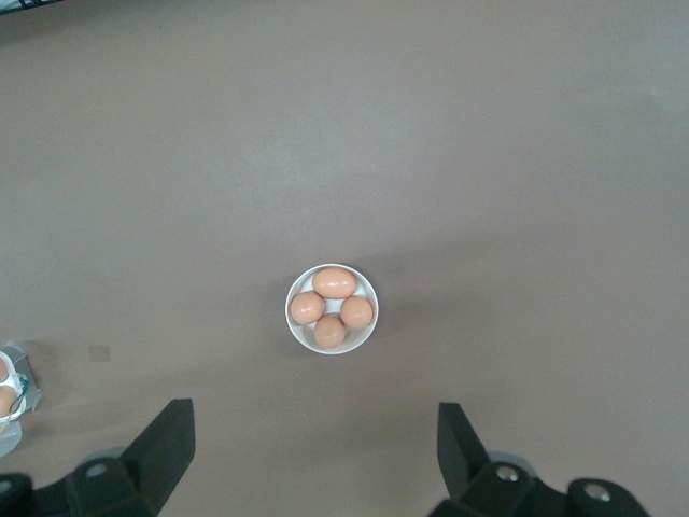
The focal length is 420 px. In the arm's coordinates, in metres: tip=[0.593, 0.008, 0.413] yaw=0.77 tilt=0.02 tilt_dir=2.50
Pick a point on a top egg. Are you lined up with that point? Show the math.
Top egg: pixel (334, 282)
Spot straight below the gripper: (337, 279)
Error right in the picture ≈ -0.004 m
Error up in the picture ≈ -0.004 m
Picture right, in the arm's axes = (cos(yaw), sin(yaw)) = (cos(0.77), sin(0.77)) = (0.718, 0.696)
Picture up, in the arm's axes = (-sin(yaw), cos(yaw)) = (-0.696, 0.718)
Move = error right * picture right + error up * picture up = -0.004 * (0.718, 0.696) + (-0.004) * (-0.696, 0.718) = (0.000, -0.006) m
Goal = tip + move = (0.593, 0.008) + (0.000, -0.006) = (0.593, 0.002) m
Length of the move = sqrt(0.000^2 + (-0.006)^2) = 0.006 m
Lined up (within 0.02 m)? 0.006 < 0.02, so yes
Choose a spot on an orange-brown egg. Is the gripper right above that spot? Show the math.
Orange-brown egg: pixel (328, 333)
Spot straight below the gripper: (337, 279)
Error right in the picture ≈ -0.012 m
Error up in the picture ≈ -0.069 m
Picture right, in the arm's axes = (cos(yaw), sin(yaw)) = (cos(0.77), sin(0.77)) = (0.718, 0.696)
Picture up, in the arm's axes = (-sin(yaw), cos(yaw)) = (-0.696, 0.718)
Move = error right * picture right + error up * picture up = -0.012 * (0.718, 0.696) + (-0.069) * (-0.696, 0.718) = (0.039, -0.058) m
Goal = tip + move = (0.593, 0.008) + (0.039, -0.058) = (0.632, -0.050) m
Length of the move = sqrt(0.039^2 + (-0.058)^2) = 0.070 m
Lined up (within 0.02 m)? 0.070 >= 0.02, so no
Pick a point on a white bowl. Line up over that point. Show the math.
White bowl: pixel (355, 338)
Spot straight below the gripper: (337, 279)
Error right in the picture ≈ 0.022 m
Error up in the picture ≈ -0.080 m
Picture right, in the arm's axes = (cos(yaw), sin(yaw)) = (cos(0.77), sin(0.77)) = (0.718, 0.696)
Picture up, in the arm's axes = (-sin(yaw), cos(yaw)) = (-0.696, 0.718)
Move = error right * picture right + error up * picture up = 0.022 * (0.718, 0.696) + (-0.080) * (-0.696, 0.718) = (0.071, -0.042) m
Goal = tip + move = (0.593, 0.008) + (0.071, -0.042) = (0.664, -0.034) m
Length of the move = sqrt(0.071^2 + (-0.042)^2) = 0.082 m
Already lined up (within 0.02 m)? 0.082 >= 0.02, so no
